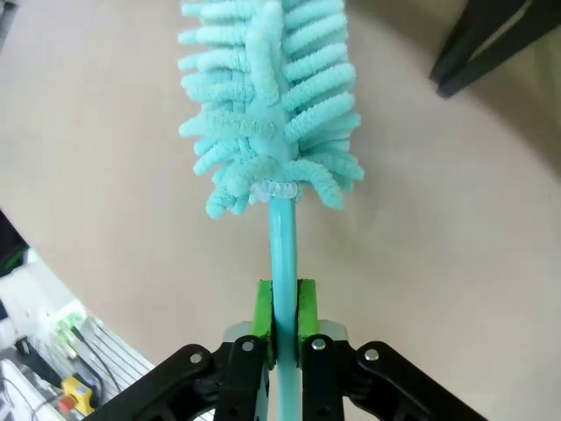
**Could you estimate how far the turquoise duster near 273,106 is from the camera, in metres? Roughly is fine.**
Somewhere near 0.10 metres.

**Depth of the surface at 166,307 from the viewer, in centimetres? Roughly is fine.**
It's about 31 centimetres away.

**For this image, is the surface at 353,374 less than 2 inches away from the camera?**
no

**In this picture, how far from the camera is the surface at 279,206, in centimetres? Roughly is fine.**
I'd say 11 centimetres.

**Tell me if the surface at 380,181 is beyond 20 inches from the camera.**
no

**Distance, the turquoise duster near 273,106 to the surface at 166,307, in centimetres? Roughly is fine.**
It comes to 27 centimetres.

